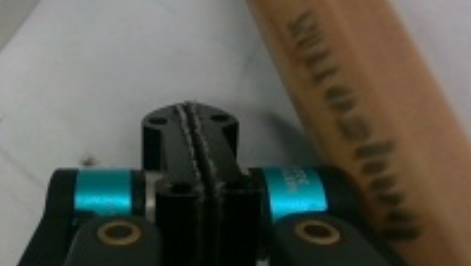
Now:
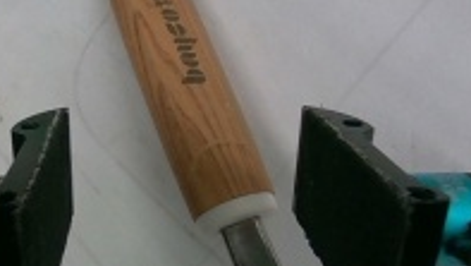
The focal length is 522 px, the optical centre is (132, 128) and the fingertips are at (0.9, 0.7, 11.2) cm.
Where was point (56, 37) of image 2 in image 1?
[184, 60]
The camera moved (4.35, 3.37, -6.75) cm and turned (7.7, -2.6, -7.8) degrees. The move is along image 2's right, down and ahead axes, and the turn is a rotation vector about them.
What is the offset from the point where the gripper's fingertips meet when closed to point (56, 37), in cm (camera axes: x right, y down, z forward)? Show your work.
Match in image 1: (184, 60)
Lens distortion: small
With the camera's turn undone = (184, 60) rotated by (-7.7, 2.6, 7.8) degrees = (212, 139)
Shift in x = 212 - 56 = 156 px
Pixels from centre = 212 - 132 = 80 px
Depth = (focal length · move right - pixels from centre · move ahead) / shift = (522 · 4.35 - 80 · (-6.75)) / 156 = (2270.7 - (-540)) / 156 = 2810.7 / 156 = 18.0 cm
Right of the camera = (x - centre x) · depth / focal length = (56 - 132) · 18.0 / 522 = -2.6 cm
Down from the camera = (y - centre y) · depth / focal length = (37 - 128) · 18.0 / 522 = -3.1 cm
From the fingertips = (right, down, depth) - fingertips = (-2.6, -3.1, 18.0) - (0.9, 0.7, 11.2) = (-3.5, -3.8, 6.8) cm
Would closing now pinch that exact spot? no
